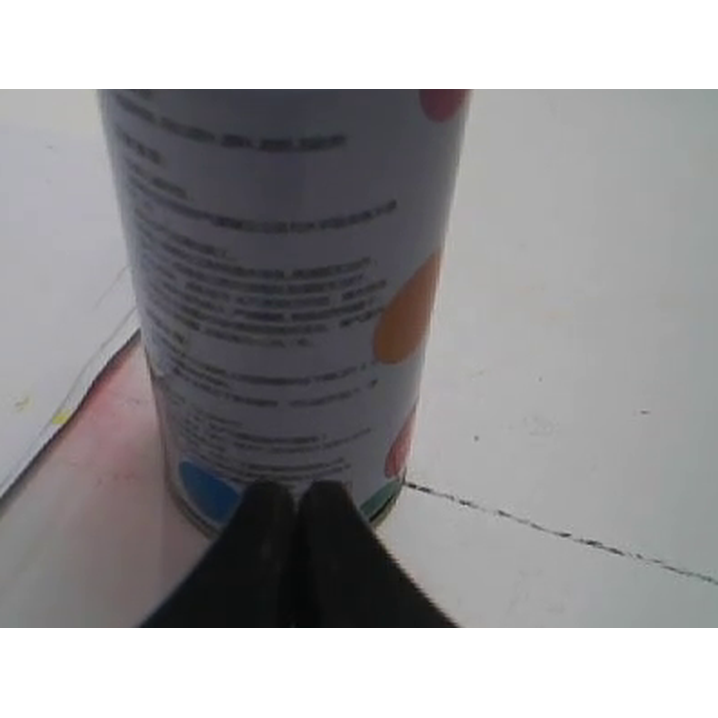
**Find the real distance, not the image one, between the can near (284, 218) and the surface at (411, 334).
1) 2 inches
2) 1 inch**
1

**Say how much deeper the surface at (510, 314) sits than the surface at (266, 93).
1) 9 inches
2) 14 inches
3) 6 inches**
3

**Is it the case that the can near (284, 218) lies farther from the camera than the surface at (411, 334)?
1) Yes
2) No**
2

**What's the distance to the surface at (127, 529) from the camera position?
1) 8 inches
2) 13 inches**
1

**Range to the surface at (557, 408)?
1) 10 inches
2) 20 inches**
1

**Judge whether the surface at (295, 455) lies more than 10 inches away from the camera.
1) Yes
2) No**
2

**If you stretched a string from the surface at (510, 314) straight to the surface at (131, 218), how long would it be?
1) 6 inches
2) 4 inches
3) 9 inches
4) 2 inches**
1

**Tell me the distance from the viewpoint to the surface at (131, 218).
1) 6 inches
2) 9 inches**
1

